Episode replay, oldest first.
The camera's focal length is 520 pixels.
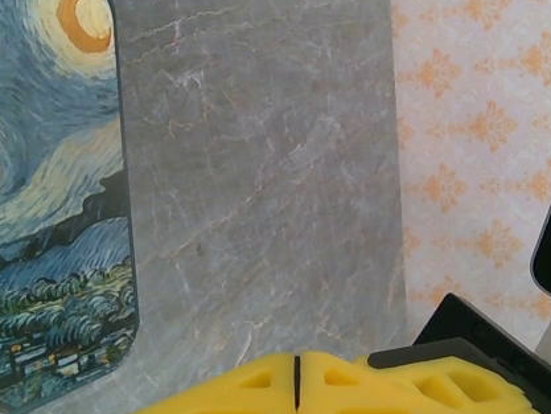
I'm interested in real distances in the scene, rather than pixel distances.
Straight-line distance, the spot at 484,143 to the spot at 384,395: 0.59 m.
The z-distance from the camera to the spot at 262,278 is 0.37 m.
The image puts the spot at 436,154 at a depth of 0.64 m.
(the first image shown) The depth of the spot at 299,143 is 0.41 m.
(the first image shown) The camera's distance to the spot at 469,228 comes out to 0.63 m.
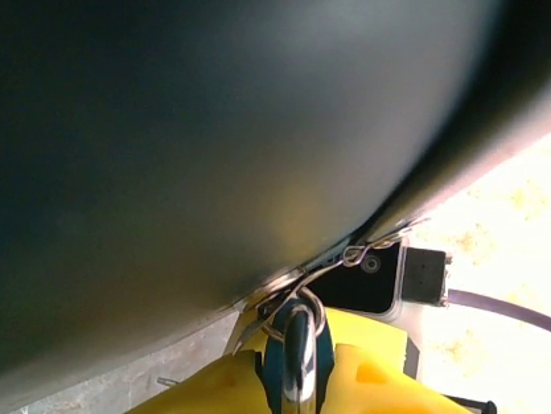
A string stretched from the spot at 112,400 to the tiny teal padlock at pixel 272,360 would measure 0.22 m.
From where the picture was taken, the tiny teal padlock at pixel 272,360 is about 0.08 m away.
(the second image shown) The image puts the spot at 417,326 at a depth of 0.22 m.
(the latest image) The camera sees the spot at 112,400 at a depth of 0.27 m.
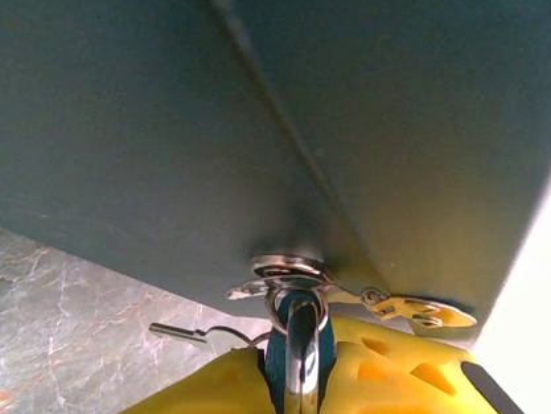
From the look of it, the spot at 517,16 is 0.03 m from the camera.
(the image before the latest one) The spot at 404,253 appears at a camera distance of 0.22 m.
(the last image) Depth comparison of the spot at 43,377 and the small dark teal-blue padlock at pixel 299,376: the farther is the spot at 43,377.
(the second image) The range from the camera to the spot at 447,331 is 0.67 m.
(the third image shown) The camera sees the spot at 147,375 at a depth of 0.18 m.
